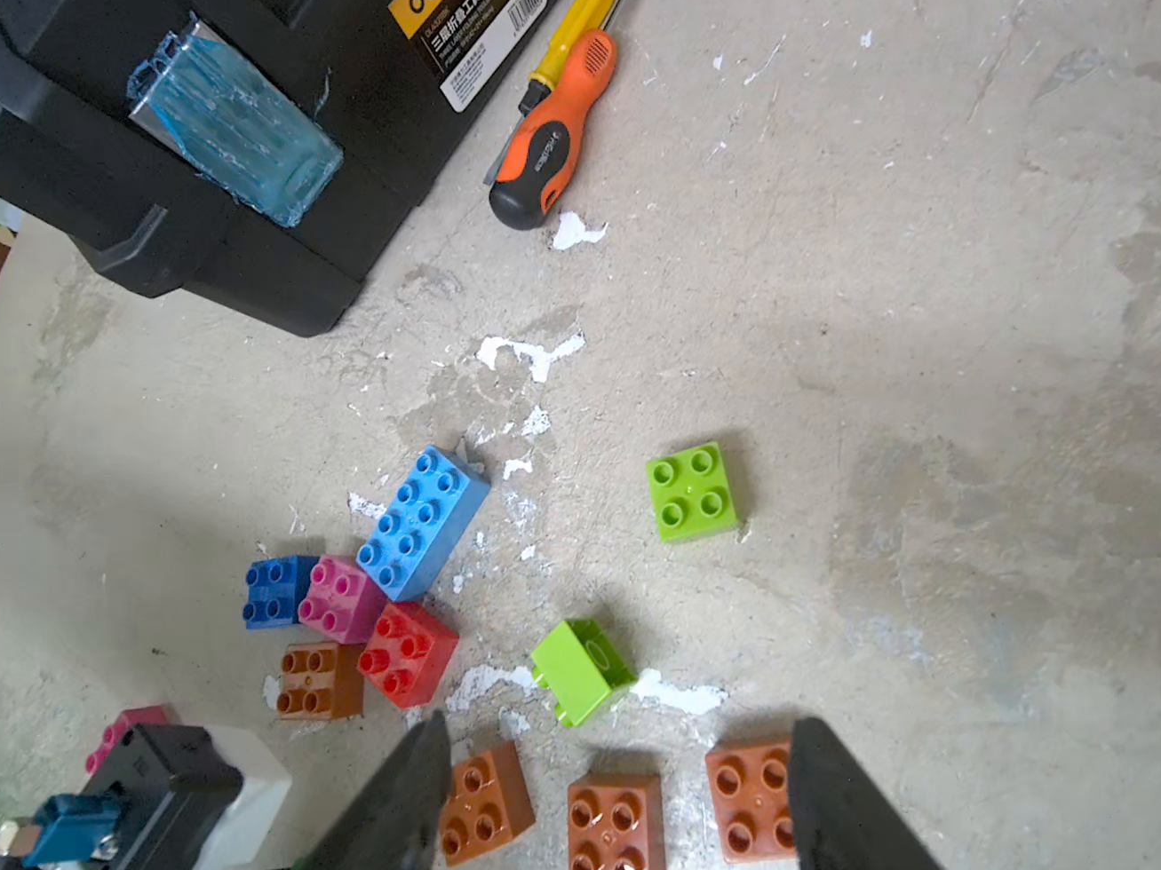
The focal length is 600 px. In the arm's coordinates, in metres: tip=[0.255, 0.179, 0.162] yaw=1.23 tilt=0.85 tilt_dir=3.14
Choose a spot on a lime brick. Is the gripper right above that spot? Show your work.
Lime brick: pixel (689, 476)
Spot straight below the gripper: (756, 682)
Offset right in the image ≈ -0.018 m
Offset up in the image ≈ 0.073 m
Image right, in the arm's axes = (cos(yaw), sin(yaw)) = (cos(1.23), sin(1.23)) = (0.334, 0.942)
Image up, in the arm's axes = (-sin(yaw), cos(yaw)) = (-0.942, 0.334)
Move = offset right * image right + offset up * image up = -0.018 * (0.334, 0.942) + 0.073 * (-0.942, 0.334) = (-0.075, 0.007) m
Target = tip + move = (0.255, 0.179) + (-0.075, 0.007) = (0.180, 0.186) m
Distance to move = sqrt((-0.075)^2 + 0.007^2) = 0.075 m
Lined up (within 0.02 m)? 0.075 >= 0.02, so no
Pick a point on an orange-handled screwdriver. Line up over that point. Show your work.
Orange-handled screwdriver: pixel (541, 154)
Spot straight below the gripper: (756, 682)
Offset right in the image ≈ -0.085 m
Offset up in the image ≈ 0.227 m
Image right, in the arm's axes = (cos(yaw), sin(yaw)) = (cos(1.23), sin(1.23)) = (0.334, 0.942)
Image up, in the arm's axes = (-sin(yaw), cos(yaw)) = (-0.942, 0.334)
Move = offset right * image right + offset up * image up = -0.085 * (0.334, 0.942) + 0.227 * (-0.942, 0.334) = (-0.242, -0.004) m
Target = tip + move = (0.255, 0.179) + (-0.242, -0.004) = (0.013, 0.175) m
Distance to move = sqrt((-0.242)^2 + (-0.004)^2) = 0.242 m
Lined up before the move (within 0.02 m)? 0.242 >= 0.02, so no
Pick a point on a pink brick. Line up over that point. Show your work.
Pink brick: pixel (345, 602)
Spot straight below the gripper: (756, 682)
Offset right in the image ≈ -0.188 m
Offset up in the image ≈ 0.028 m
Image right, in the arm's axes = (cos(yaw), sin(yaw)) = (cos(1.23), sin(1.23)) = (0.334, 0.942)
Image up, in the arm's axes = (-sin(yaw), cos(yaw)) = (-0.942, 0.334)
Move = offset right * image right + offset up * image up = -0.188 * (0.334, 0.942) + 0.028 * (-0.942, 0.334) = (-0.089, -0.168) m
Target = tip + move = (0.255, 0.179) + (-0.089, -0.168) = (0.166, 0.011) m
Distance to move = sqrt((-0.089)^2 + (-0.168)^2) = 0.190 m
Lined up before the move (within 0.02 m)? 0.190 >= 0.02, so no
